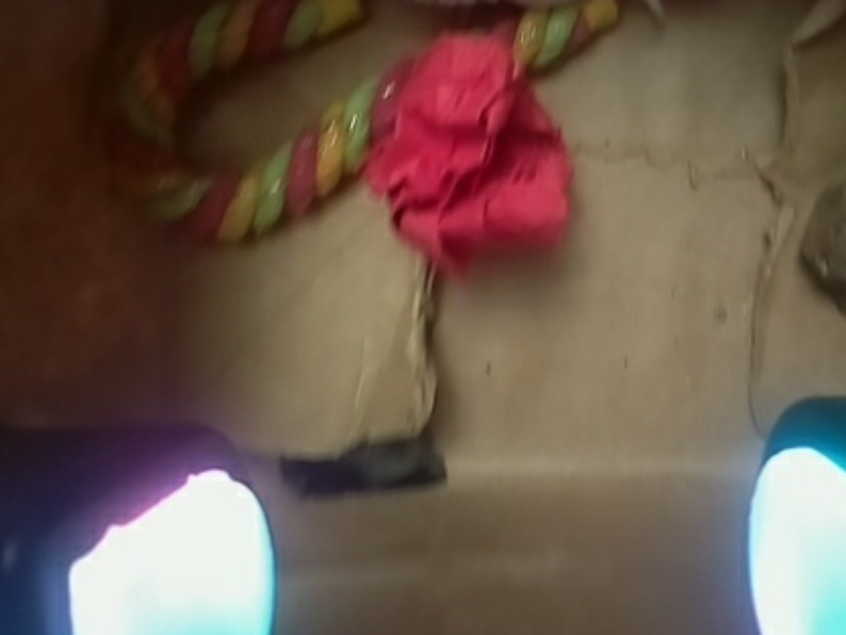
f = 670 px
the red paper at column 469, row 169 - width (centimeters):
4.7
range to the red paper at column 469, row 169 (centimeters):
15.7
